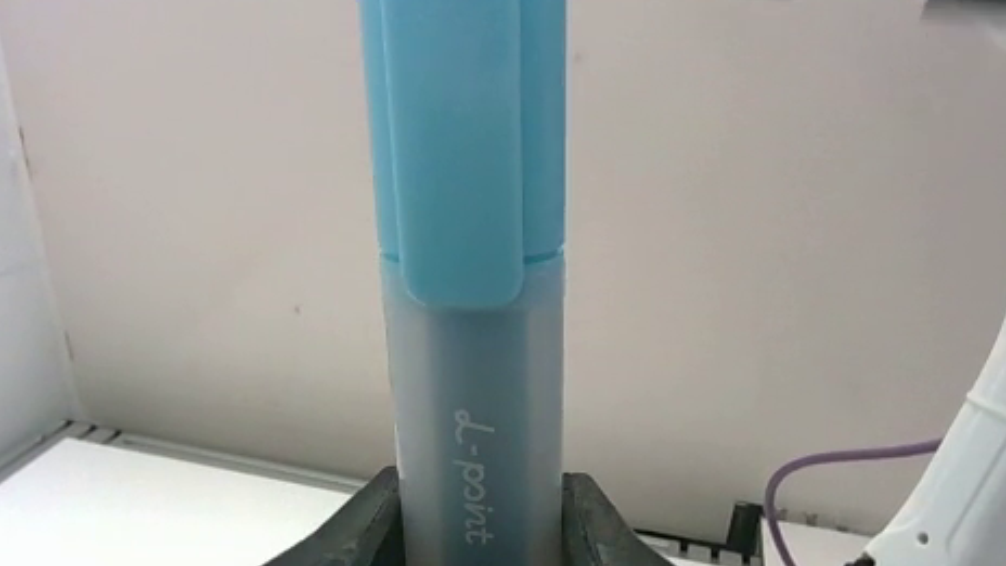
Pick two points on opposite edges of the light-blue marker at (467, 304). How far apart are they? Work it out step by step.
True size ≈ 2.3 cm
Edges: (384, 304), (562, 304)
Size in pixels = 562 − 384 = 178 px
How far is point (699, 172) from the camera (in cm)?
71.3
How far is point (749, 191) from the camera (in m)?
0.712
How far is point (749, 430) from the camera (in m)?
0.805
